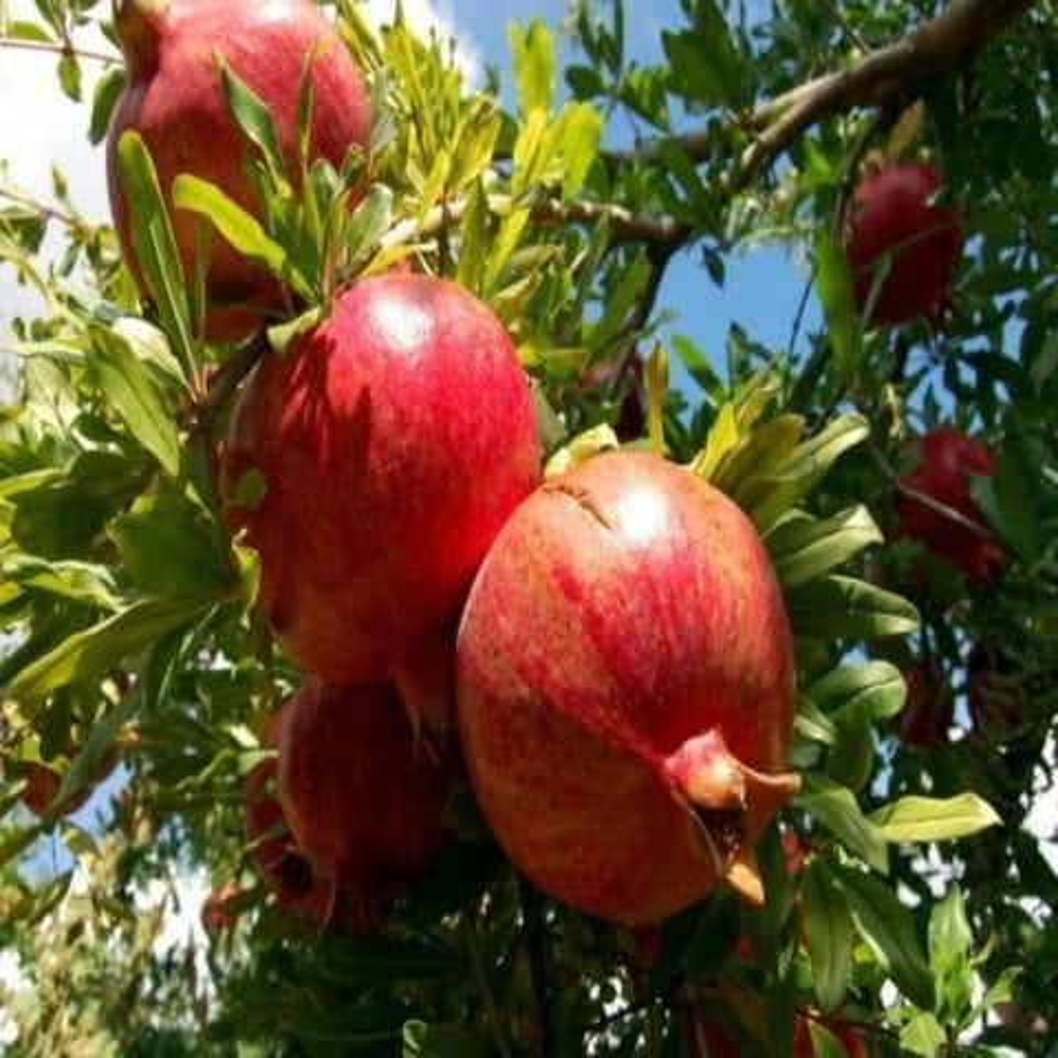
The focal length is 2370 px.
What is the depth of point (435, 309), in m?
0.527
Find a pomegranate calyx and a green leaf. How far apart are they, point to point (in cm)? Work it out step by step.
Pomegranate calyx: at (728, 805), depth ≈ 46.5 cm
Green leaf: at (155, 245), depth ≈ 52.0 cm
Difference in the image plane ≈ 16.8 cm
Depth difference = 52.0 − 46.5 = 5.5 cm
Total distance = √(difference in the image plane² + depth difference²) = √(16.8² + 5.5²) = 17.7 cm
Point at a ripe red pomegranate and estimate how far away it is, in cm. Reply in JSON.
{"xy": [629, 688], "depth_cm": 47.4}
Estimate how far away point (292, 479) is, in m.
0.509
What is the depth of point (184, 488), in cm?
51.5
